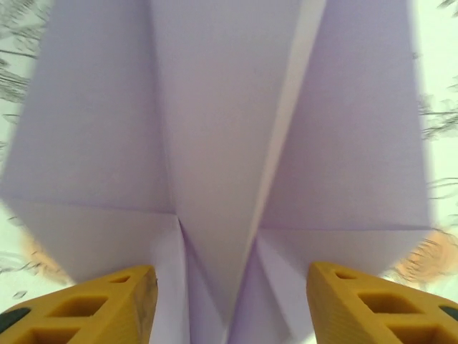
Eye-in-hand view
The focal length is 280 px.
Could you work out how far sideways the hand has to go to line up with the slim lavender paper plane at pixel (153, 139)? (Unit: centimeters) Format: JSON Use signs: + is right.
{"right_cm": -2.8}
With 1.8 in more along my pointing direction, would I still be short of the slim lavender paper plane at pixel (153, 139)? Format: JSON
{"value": false}
